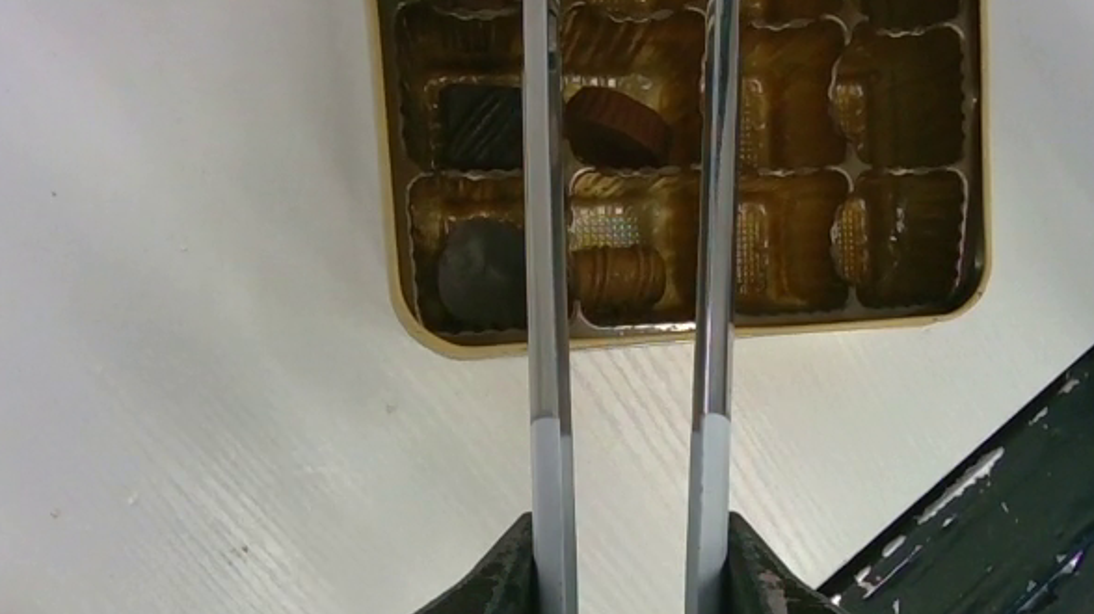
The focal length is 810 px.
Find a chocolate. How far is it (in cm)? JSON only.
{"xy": [616, 129], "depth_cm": 23.8}
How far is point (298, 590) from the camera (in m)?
0.26
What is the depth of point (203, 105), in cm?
24.0
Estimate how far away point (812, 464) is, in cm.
30.6
